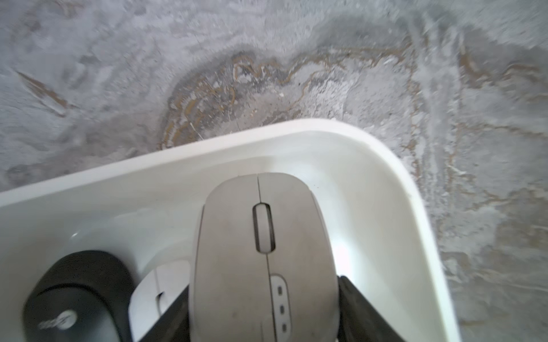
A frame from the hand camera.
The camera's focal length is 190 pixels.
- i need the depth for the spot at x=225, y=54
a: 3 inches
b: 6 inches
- b
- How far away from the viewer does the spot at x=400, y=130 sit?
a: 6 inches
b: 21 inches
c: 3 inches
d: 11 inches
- a
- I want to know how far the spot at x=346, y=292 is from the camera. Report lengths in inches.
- 3 inches
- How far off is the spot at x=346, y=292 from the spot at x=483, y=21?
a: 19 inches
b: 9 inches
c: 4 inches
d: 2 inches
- b
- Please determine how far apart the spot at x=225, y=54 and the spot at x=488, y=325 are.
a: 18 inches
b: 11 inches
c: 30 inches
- b
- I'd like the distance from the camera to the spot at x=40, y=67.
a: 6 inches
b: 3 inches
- a
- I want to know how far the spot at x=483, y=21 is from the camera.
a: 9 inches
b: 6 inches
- b
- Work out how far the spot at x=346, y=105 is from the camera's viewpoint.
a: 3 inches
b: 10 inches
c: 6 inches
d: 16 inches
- c
